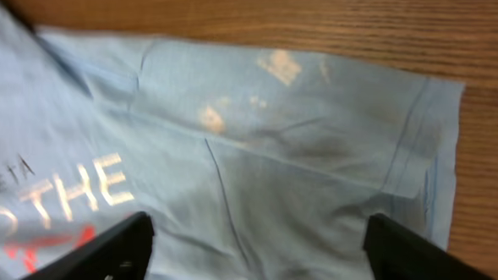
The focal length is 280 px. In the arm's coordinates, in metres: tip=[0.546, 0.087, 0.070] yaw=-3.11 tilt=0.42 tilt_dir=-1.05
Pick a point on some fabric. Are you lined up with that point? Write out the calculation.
Fabric: at (264, 144)
Going straight down, the gripper lands at: (284, 176)
Error right in the image ≈ -0.013 m
Error up in the image ≈ 0.019 m
Image right, in the arm's axes = (cos(yaw), sin(yaw)) = (cos(-3.11), sin(-3.11)) = (-1.000, -0.032)
Image up, in the arm's axes = (-sin(yaw), cos(yaw)) = (0.032, -1.000)
Move = error right × image right + error up × image up = -0.013 × (-1.000, -0.032) + 0.019 × (0.032, -1.000) = (0.014, -0.019) m
New position = tip + move = (0.546, 0.087) + (0.014, -0.019) = (0.560, 0.068) m
Distance to move = √(0.014² + (-0.019)²) = 0.024 m
Lined up (within 0.02 m)? 0.024 ≥ 0.02, so no
